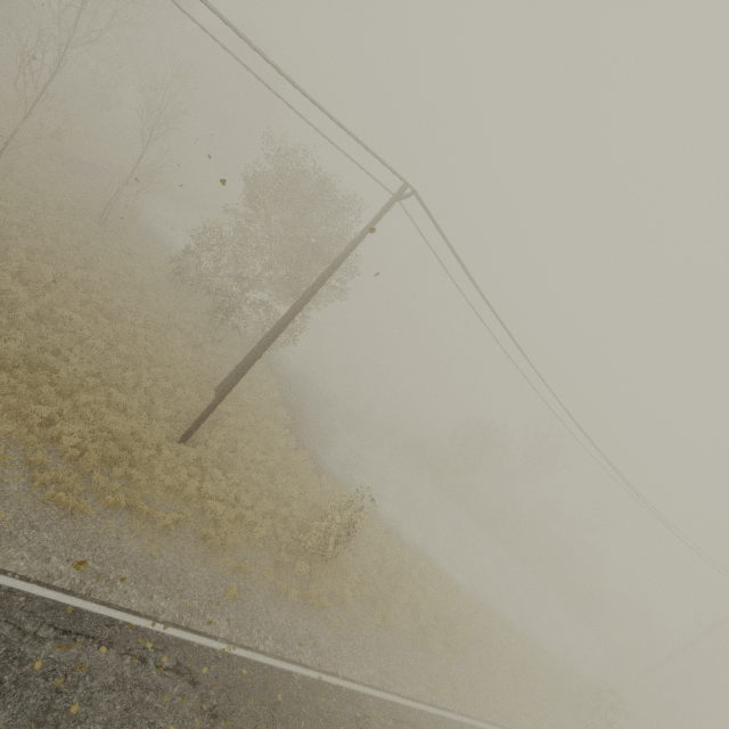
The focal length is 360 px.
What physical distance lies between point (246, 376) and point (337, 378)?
1303cm

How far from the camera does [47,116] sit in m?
27.0

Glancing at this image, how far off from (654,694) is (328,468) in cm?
3383

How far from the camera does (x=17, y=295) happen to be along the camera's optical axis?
42.9 ft

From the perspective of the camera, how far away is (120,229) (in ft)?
67.2

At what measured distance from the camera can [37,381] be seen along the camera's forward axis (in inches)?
447

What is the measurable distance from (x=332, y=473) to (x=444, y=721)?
1106 cm

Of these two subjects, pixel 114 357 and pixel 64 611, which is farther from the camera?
pixel 114 357

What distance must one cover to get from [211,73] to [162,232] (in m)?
30.6

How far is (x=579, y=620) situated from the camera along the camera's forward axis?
3266 centimetres

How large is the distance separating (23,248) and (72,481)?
11.6m

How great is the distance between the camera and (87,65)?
103ft

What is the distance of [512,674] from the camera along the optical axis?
18562 mm

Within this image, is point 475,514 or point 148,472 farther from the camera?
point 475,514

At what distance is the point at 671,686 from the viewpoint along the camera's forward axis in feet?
101

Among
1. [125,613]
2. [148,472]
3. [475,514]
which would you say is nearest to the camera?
[125,613]

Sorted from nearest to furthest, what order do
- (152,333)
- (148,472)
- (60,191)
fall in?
(148,472) → (152,333) → (60,191)

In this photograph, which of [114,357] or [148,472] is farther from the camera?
[114,357]

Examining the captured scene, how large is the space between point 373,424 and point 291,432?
11492 mm

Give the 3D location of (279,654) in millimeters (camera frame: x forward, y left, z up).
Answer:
(10695, 2490, -8506)
